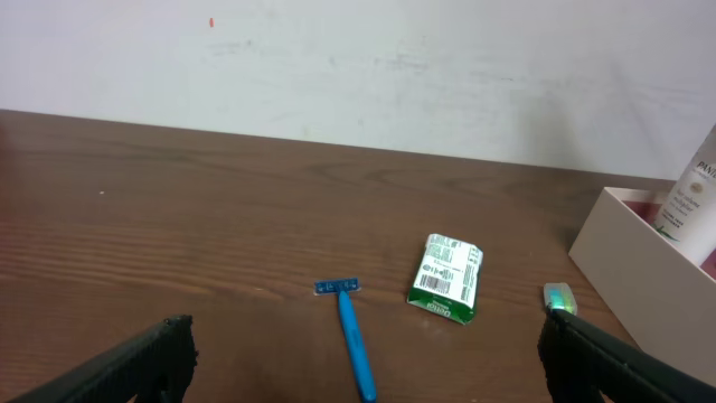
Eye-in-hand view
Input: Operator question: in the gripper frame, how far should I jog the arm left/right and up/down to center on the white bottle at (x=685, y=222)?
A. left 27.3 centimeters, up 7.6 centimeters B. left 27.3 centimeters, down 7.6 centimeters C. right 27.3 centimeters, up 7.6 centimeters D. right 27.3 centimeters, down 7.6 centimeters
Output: D
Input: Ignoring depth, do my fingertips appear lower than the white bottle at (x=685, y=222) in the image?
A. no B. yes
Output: B
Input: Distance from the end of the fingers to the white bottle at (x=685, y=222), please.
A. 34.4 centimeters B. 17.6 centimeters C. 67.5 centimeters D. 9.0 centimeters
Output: A
